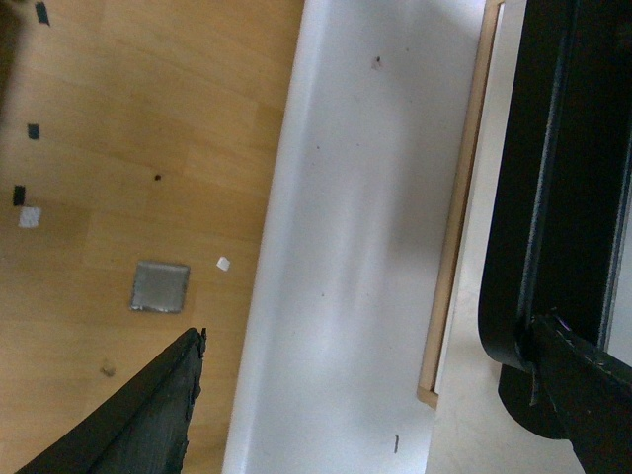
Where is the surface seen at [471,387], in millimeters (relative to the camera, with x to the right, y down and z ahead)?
(58, 55, 147)

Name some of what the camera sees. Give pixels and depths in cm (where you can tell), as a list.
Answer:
- white panel [365, 228]: 30.4 cm
- square metal plate [160, 286]

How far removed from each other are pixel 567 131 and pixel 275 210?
7.36 inches

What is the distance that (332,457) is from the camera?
0.295 metres

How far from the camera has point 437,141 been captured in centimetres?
33.9

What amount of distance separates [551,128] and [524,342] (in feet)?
0.190

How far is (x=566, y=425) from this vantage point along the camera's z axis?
0.087 metres

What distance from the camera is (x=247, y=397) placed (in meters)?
0.260

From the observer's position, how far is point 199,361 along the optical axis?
0.098 m

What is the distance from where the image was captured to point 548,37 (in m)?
0.112

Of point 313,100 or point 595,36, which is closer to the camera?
point 595,36

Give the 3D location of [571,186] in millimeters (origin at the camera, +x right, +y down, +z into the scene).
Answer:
(71, -15, 108)

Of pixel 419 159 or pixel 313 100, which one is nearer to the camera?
pixel 313 100

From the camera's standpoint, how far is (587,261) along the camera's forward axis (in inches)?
4.14

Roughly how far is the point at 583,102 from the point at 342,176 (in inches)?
7.51

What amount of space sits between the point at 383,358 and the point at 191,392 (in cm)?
25.1

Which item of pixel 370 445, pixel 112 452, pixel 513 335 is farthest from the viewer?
pixel 370 445

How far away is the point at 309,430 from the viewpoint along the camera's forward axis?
28.4 centimetres
